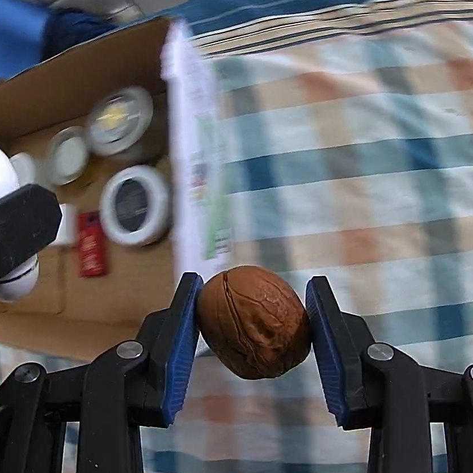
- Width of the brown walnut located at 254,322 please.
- About 3.2cm, judging by the image.
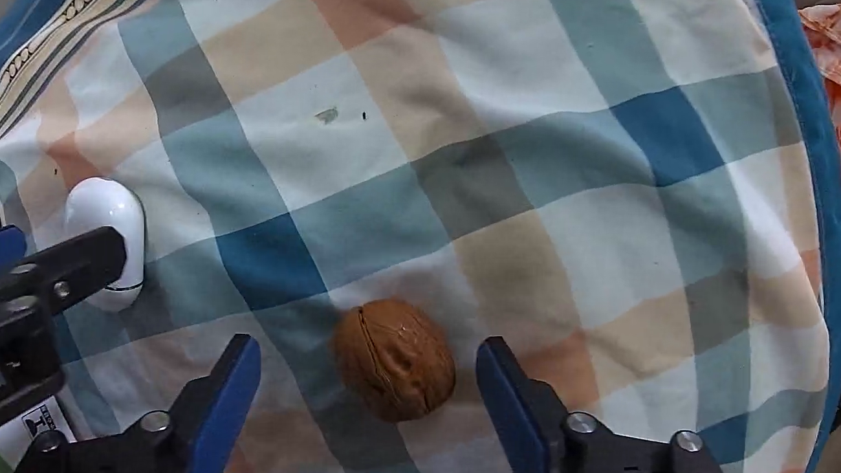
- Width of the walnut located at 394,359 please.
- About 3.4cm, judging by the image.
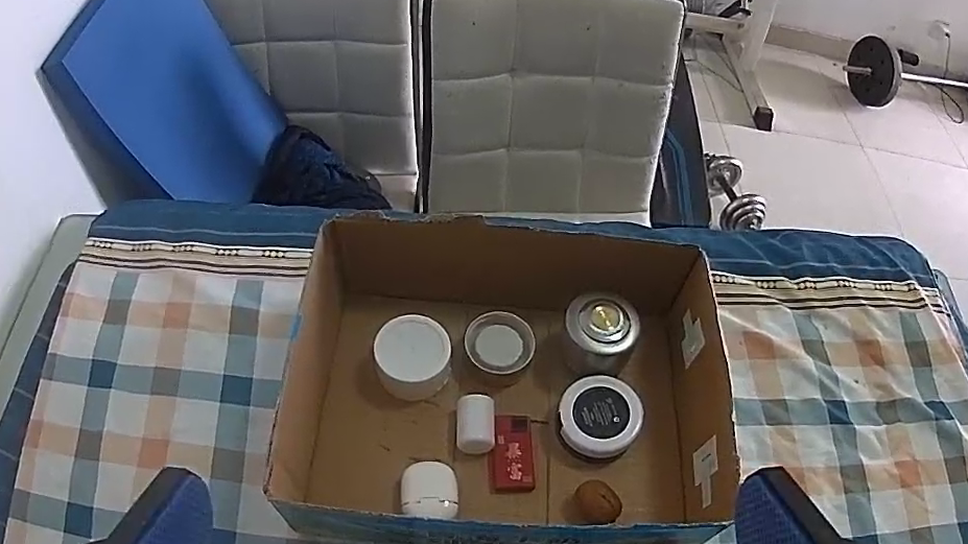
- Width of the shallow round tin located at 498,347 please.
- About 6.4cm, judging by the image.
